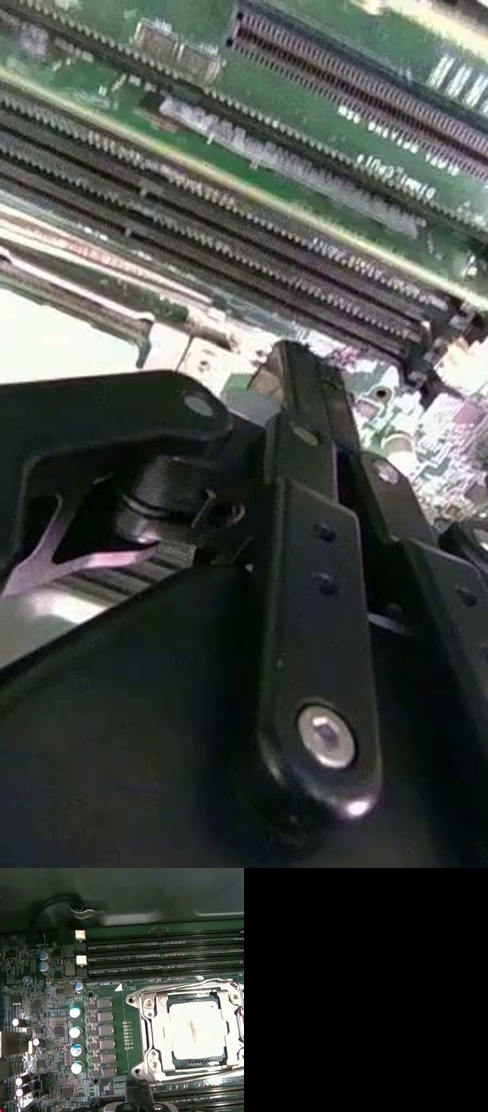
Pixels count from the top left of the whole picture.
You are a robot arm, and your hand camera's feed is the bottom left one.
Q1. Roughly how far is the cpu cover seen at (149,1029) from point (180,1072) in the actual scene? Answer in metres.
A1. Just about 0.040 metres.

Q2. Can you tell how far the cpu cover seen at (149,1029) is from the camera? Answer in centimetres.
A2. Somewhere near 18.5 centimetres.

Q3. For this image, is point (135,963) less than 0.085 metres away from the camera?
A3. no

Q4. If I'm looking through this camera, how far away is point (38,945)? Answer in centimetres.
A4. It's about 20.1 centimetres away.

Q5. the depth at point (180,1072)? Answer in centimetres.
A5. Roughly 18.1 centimetres from the viewpoint.

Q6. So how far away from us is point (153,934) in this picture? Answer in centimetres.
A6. The depth is 20.1 centimetres.

